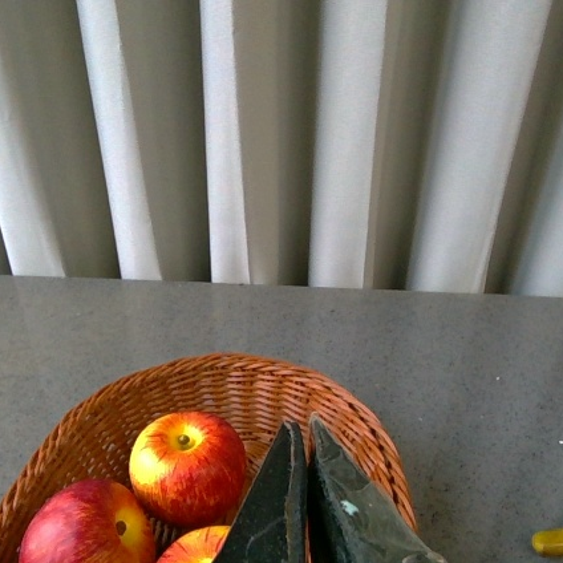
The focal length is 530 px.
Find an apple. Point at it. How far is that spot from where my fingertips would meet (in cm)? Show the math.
Where the fingertips would meet: pixel (297, 438), depth ≈ 10.2 cm
Apple: pixel (88, 543), depth ≈ 26.3 cm
Ahead = object depth − fingertip depth = 26.3 − 10.2 = 16.1 cm
Right of the fingertips ≈ -9.0 cm
Down from the fingertips ≈ 8.7 cm
Distance = √(ahead² + right² + down²) = √(16.1² + (-9.0)² + 8.7²) = 20.4 cm
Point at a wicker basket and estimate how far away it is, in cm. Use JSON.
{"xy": [256, 392], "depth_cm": 42.3}
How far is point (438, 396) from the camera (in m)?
0.49
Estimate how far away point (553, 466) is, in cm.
41.7
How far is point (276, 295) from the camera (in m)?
0.67
